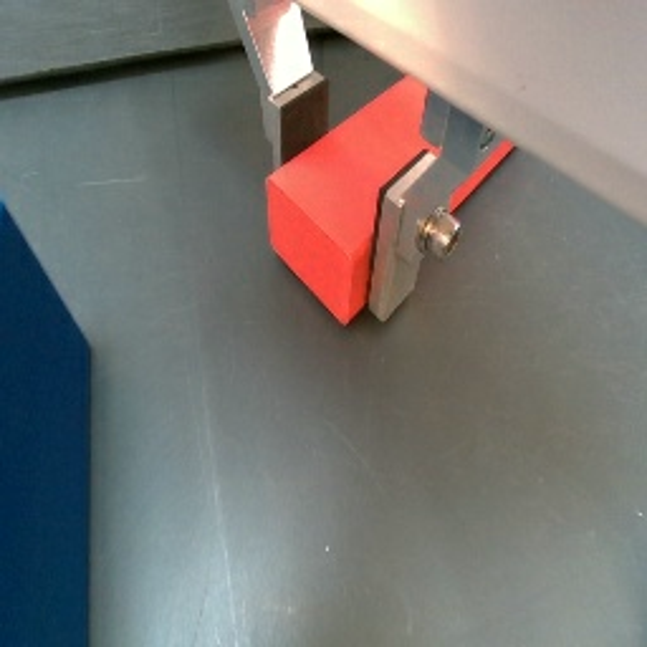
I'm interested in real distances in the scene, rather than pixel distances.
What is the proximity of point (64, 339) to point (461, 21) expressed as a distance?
11.8 centimetres

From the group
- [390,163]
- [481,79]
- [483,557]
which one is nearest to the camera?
[481,79]

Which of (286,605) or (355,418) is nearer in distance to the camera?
(286,605)

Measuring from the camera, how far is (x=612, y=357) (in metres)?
0.14

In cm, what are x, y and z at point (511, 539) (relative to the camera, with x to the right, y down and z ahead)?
(5.5, 4.5, 10.9)

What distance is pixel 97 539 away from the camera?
0.11 metres

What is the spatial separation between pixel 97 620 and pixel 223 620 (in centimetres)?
3.2

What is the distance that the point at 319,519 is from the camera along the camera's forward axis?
0.11m

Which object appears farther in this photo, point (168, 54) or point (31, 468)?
point (168, 54)

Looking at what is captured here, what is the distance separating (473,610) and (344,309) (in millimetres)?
73

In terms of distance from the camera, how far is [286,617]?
3.93 inches

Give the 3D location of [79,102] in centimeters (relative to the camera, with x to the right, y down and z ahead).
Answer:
(-12.3, -8.8, 20.5)

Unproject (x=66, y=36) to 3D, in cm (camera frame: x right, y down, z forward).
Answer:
(-12.9, -11.3, 20.4)

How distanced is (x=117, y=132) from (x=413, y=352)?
0.16 meters

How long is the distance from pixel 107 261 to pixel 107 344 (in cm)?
3.1

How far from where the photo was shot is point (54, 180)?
176mm

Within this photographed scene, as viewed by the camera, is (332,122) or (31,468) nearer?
(31,468)

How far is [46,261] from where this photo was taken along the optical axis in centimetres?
15.4

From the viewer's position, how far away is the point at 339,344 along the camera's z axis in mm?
138

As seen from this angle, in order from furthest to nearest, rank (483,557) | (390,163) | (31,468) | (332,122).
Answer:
(332,122) → (390,163) → (483,557) → (31,468)

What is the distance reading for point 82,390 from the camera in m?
0.12

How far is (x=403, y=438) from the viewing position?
0.12m

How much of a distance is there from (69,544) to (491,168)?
7.16 inches
